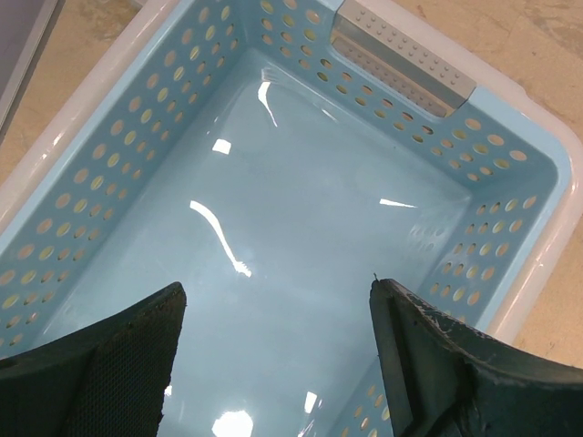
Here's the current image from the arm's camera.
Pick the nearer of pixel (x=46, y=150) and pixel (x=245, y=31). pixel (x=46, y=150)
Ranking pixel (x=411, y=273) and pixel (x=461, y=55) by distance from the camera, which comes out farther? pixel (x=411, y=273)
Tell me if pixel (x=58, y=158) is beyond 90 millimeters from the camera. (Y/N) Y
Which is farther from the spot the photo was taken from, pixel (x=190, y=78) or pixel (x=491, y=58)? pixel (x=491, y=58)
